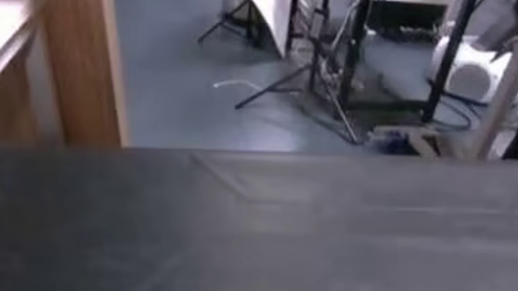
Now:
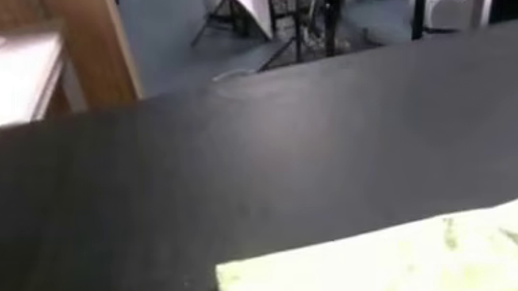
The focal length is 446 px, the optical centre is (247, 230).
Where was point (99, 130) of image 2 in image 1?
[12, 192]
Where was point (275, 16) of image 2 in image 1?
[292, 35]
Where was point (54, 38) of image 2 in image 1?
[23, 4]
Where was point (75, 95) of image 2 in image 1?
[40, 78]
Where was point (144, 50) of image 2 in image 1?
[147, 32]
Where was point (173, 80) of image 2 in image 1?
[171, 74]
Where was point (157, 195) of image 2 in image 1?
out of view
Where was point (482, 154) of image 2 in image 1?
out of view
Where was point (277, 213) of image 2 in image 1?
out of view
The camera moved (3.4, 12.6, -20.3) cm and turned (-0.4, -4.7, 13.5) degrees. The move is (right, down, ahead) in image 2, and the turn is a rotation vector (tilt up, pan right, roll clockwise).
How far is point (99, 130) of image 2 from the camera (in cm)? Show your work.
In image 1: (12, 192)
Lens distortion: small
Without the rotation = (12, 192) rotated by (0.4, 4.7, -13.5) degrees = (54, 240)
Shift in y = 240 - 130 = 110 px
Pixels from centre = 240 - 230 = 10 px
Depth = (focal length * move down - pixels from centre * move ahead) / shift = (446 * 12.6 - 10 * (-20.3)) / 110 = (5619.6 - (-203)) / 110 = 5822.6 / 110 = 52.9 cm
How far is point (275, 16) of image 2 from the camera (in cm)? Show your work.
In image 1: (292, 35)
Lens distortion: small
Without the rotation = (292, 35) rotated by (0.4, 4.7, -13.5) degrees = (281, 20)
Shift in x = 281 - 275 = 6 px, too small to triangulate
Depth ~ 316.4 cm
